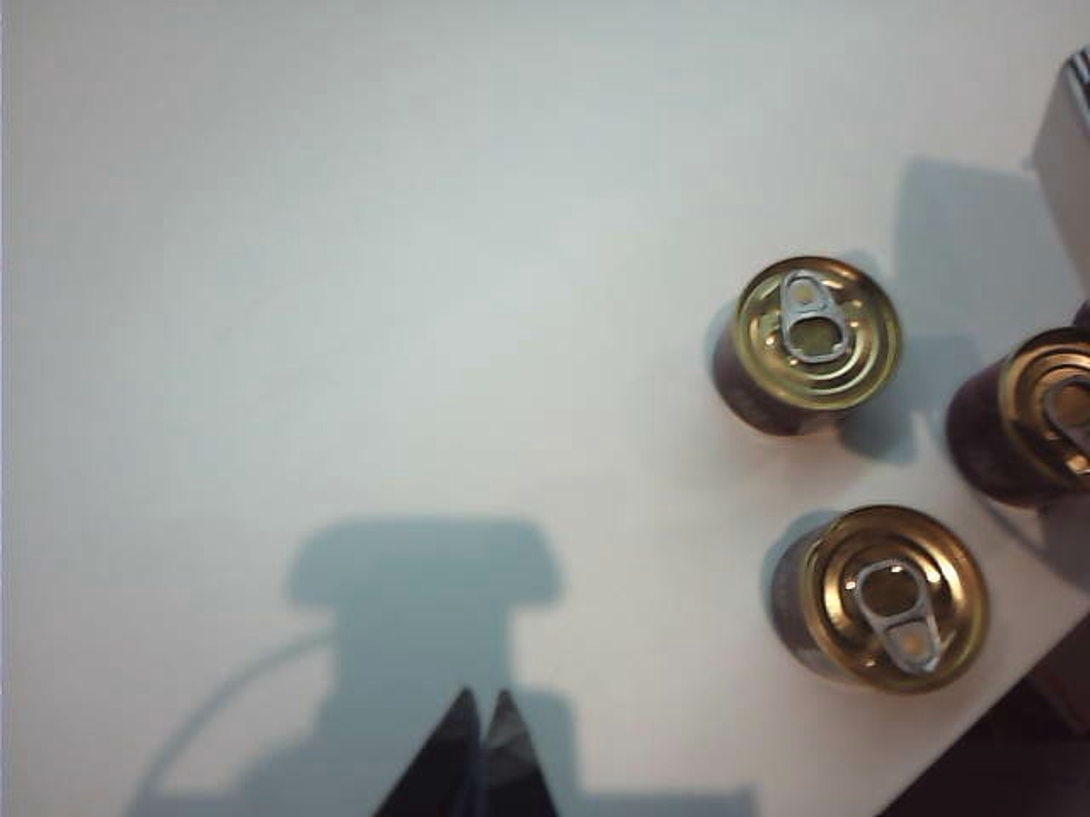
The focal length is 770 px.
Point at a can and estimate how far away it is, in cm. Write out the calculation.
Position in the image: (879, 594)
Endpoints: (879, 506), (879, 688)
Size in pixels = 688 − 506 = 182 px
Physical size ≈ 5.2 cm
Depth = focal length × physical size / size in pixels = 770 × 5.2 / 182 = 22.0 cm
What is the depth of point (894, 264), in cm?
29.6
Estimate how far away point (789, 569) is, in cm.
24.3
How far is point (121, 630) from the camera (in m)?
0.255
